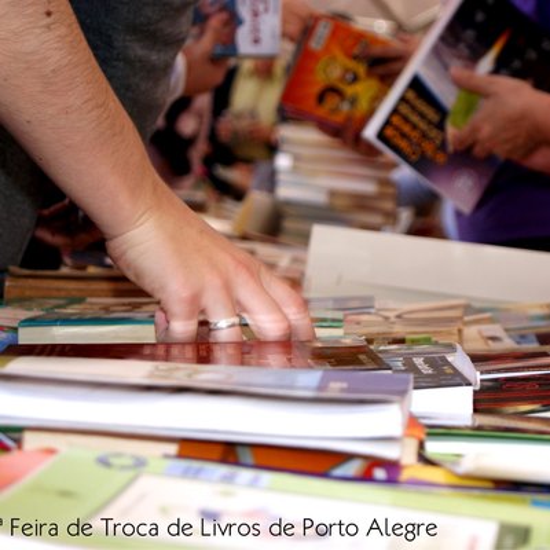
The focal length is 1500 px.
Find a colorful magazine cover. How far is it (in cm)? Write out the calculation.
Location: (333, 76)
Opposite edges: (325, 124), (343, 19)
Size in pixels = sqrt((343 - 325)^2 + (124 - 19)^2) = 107 px
Real size ≈ 15.4 cm
Depth = focal length * real size / size in pixels = 1500 * 15.4 / 107 = 215.9 cm
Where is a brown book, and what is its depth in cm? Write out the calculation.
Location: (69, 283)
Opposite edges: (4, 283), (147, 294)
Size in pixels = sqrt((147 - 4)^2 + (294 - 283)^2) = 143 px
Real size ≈ 15.0 cm
Depth = focal length * real size / size in pixels = 1500 * 15.0 / 143 = 157.3 cm
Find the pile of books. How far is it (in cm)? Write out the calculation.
Location: (329, 184)
Opposite edges: (275, 160), (396, 213)
Size in pixels = sqrt((396 - 275)^2 + (213 - 160)^2) = 132 px
Real size ≈ 24.5 cm
Depth = focal length * real size / size in pixels = 1500 * 24.5 / 132 = 278.4 cm
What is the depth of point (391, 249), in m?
1.75
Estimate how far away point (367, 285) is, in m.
1.74
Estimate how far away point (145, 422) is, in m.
1.03
